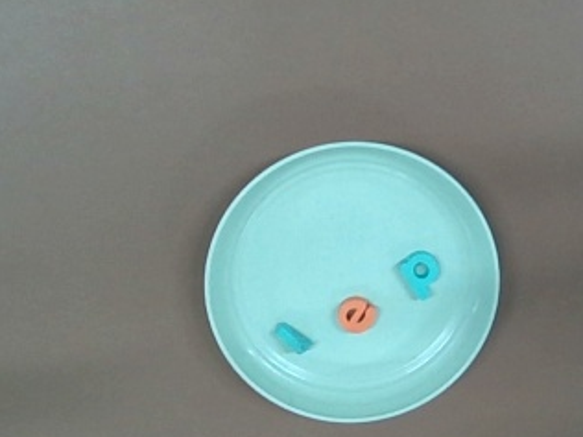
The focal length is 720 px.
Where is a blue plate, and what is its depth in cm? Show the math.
Position in the image: (353, 268)
Opposite edges: (205, 282), (499, 282)
Size in the image = 499 - 205 = 294 px
Physical size ≈ 19.8 cm
Distance = focal length * physical size / size in the image = 720 * 19.8 / 294 = 48.5 cm
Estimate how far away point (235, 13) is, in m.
0.449
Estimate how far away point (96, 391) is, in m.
0.514
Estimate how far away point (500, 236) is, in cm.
50.5
